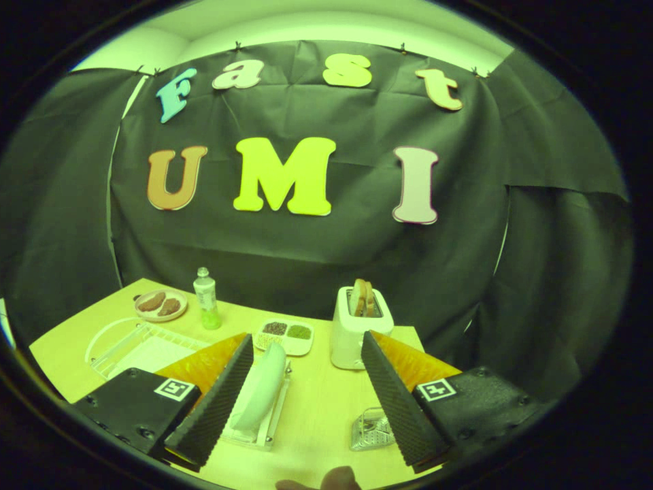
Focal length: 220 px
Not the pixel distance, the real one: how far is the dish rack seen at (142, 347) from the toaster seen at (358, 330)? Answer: approx. 56.5 cm
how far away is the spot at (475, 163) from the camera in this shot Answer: approx. 66.4 cm
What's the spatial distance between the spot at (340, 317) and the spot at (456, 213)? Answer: approx. 61.7 cm
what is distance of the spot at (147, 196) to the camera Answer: approx. 69.2 cm
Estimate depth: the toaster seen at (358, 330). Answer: approx. 43.1 cm
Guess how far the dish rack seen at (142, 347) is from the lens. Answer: approx. 35.1 cm
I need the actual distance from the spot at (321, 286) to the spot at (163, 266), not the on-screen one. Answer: approx. 69.9 cm
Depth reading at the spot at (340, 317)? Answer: approx. 46.3 cm
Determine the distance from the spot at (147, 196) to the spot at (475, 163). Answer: approx. 138.3 cm
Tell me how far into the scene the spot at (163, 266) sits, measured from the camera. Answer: approx. 76.7 cm
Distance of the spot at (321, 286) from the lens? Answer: approx. 78.4 cm
